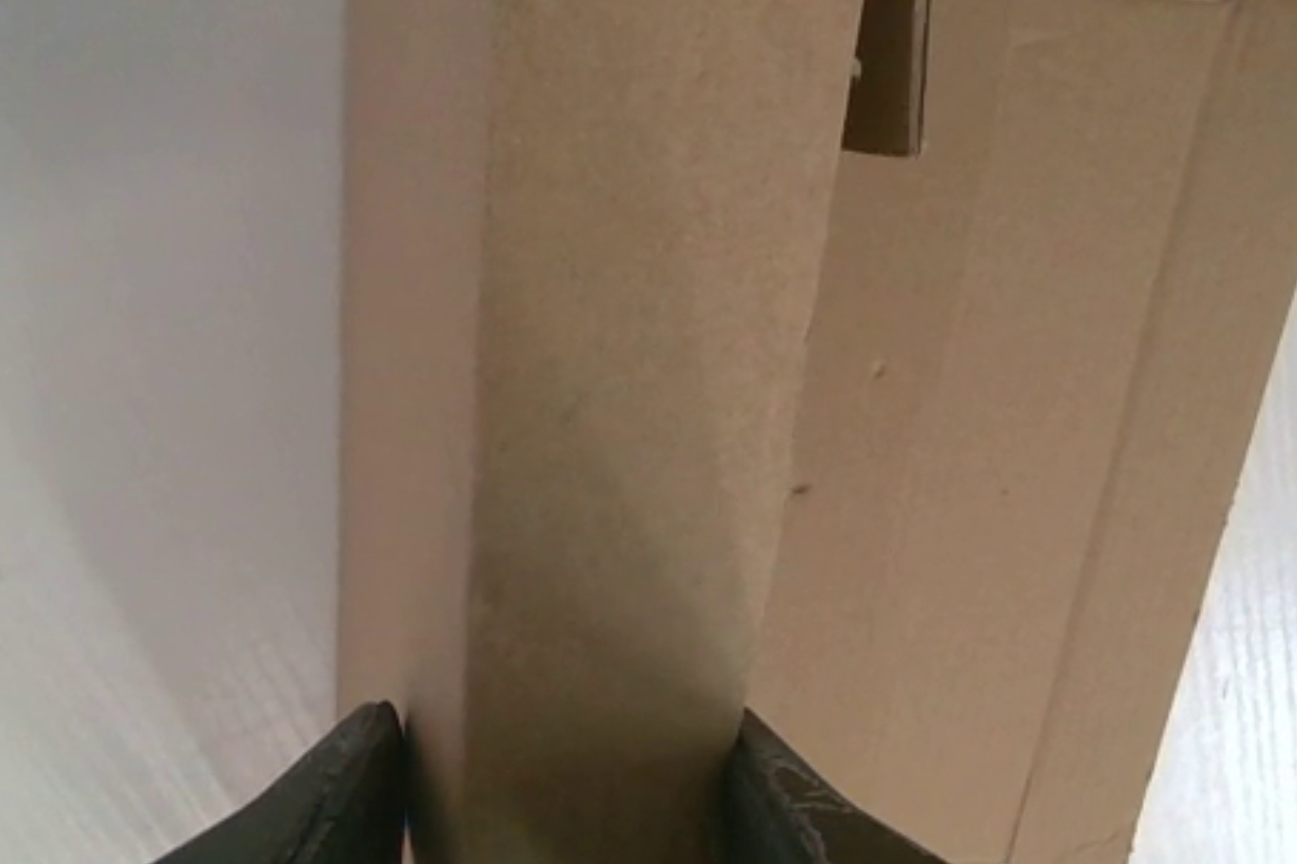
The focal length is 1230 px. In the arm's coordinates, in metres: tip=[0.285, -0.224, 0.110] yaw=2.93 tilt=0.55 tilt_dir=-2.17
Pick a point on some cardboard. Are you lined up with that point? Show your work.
Cardboard: at (1058, 283)
Spot straight below the gripper: (552, 732)
Gap right in the image ≈ 0.124 m
Gap up in the image ≈ 0.036 m
Image right, in the arm's axes = (cos(yaw), sin(yaw)) = (cos(2.93), sin(2.93)) = (-0.978, 0.210)
Image up, in the arm's axes = (-sin(yaw), cos(yaw)) = (-0.210, -0.978)
Move = gap right × image right + gap up × image up = 0.124 × (-0.978, 0.210) + 0.036 × (-0.210, -0.978) = (-0.129, -0.009) m
Target = tip + move = (0.285, -0.224) + (-0.129, -0.009) = (0.156, -0.233) m
Distance to move = √((-0.129)² + (-0.009)²) = 0.129 m
Lined up (within 0.02 m)? 0.129 ≥ 0.02, so no
